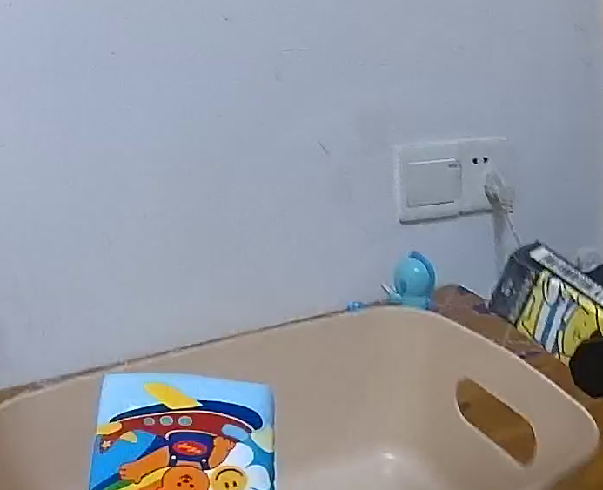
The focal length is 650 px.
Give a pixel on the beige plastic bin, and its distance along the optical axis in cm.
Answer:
(406, 423), 44.6 cm

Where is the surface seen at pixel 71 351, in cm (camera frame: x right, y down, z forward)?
(-22.9, 10.4, 61.5)

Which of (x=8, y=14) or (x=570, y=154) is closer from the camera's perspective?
(x=8, y=14)

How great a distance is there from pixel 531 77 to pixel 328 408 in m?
0.56

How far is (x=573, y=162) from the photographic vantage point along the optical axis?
0.85m

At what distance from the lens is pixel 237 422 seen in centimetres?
15.3

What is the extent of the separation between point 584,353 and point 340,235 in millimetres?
543

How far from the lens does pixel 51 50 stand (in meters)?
0.54

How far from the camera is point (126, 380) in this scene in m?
0.16

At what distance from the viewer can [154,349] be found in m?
0.65

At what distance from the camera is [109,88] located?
57.3 cm

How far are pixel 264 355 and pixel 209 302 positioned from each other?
26.8 cm

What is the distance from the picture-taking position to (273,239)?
683 mm

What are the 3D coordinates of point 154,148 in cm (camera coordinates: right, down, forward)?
(-13.7, -9.4, 60.6)

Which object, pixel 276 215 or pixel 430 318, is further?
pixel 276 215

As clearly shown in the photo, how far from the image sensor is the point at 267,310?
2.291ft

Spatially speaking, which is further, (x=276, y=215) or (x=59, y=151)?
(x=276, y=215)

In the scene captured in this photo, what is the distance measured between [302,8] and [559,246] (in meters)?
0.49
